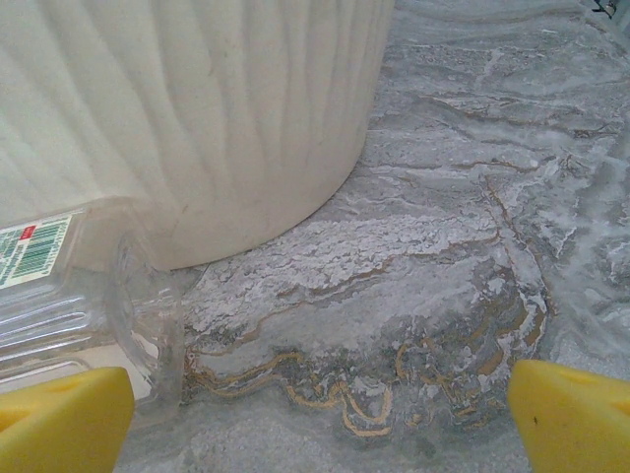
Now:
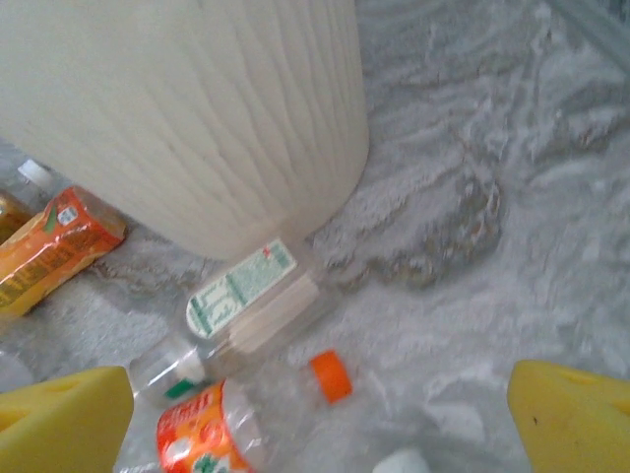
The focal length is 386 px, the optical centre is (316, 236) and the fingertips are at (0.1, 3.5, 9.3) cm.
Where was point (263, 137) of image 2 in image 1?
out of view
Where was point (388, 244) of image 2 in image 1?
[326, 332]
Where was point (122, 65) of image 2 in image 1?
out of view
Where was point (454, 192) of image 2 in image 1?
[469, 281]
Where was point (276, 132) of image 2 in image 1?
out of view
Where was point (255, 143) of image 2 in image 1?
out of view
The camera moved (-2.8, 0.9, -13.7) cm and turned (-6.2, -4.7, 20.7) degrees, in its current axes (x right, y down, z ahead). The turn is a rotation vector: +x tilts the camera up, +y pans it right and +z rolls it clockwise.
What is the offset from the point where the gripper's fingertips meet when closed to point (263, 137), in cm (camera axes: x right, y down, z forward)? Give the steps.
In image 1: out of view, so can't triangulate
Estimated depth: about 20.5 cm
Right of the camera = (x - centre x) * depth / focal length = (263 - 316) * 20.5 / 386 = -2.8 cm
Down from the camera = (y - centre y) * depth / focal length = (137 - 236) * 20.5 / 386 = -5.3 cm
From the fingertips = (right, down, depth) - fingertips = (-2.8, -5.3, 20.5) - (0.1, 3.5, 9.3) = (-2.9, -8.8, 11.2) cm
Is that point where the fingertips would close? no
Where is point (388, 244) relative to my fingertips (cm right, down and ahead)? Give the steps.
In image 1: (326, 332)
Lens distortion: small
With the camera's turn undone = (326, 332) rotated by (6.2, 4.7, -20.7) degrees = (382, 275)
Disparity in y = 275 - 244 = 31 px
Pixels from centre = 275 - 236 = 39 px
Depth = (focal length * move down - pixels from centre * move ahead) / disparity = (386 * 0.9 - 39 * (-13.7)) / 31 = (347.4 - (-534.3)) / 31 = 881.7 / 31 = 28.4 cm
Right of the camera = (x - centre x) * depth / focal length = (388 - 316) * 28.4 / 386 = 5.3 cm
Down from the camera = (y - centre y) * depth / focal length = (244 - 236) * 28.4 / 386 = 0.6 cm
From the fingertips = (right, down, depth) - fingertips = (5.3, 0.6, 28.4) - (0.1, 3.5, 9.3) = (5.2, -2.9, 19.1) cm
Is that point where the fingertips would close? no
